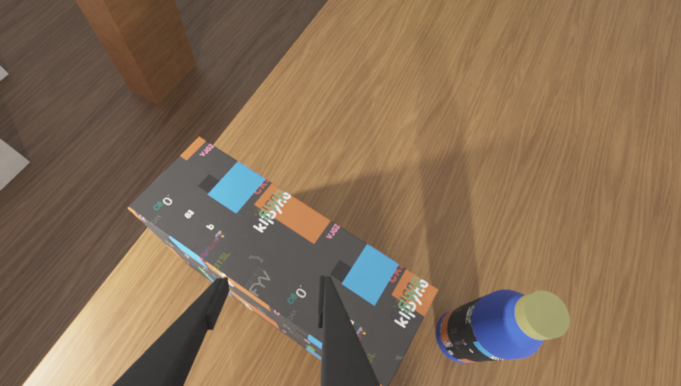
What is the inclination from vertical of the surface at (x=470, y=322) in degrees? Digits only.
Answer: 0
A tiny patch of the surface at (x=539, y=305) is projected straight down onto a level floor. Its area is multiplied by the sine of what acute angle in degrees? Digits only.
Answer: 90
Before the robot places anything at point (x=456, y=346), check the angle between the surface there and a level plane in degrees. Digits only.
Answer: 90
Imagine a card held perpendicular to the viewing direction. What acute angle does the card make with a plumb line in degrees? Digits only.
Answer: 64
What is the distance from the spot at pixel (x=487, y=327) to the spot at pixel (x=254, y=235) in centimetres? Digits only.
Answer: 18.2
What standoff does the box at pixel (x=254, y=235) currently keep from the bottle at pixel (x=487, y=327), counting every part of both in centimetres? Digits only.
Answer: 4.4
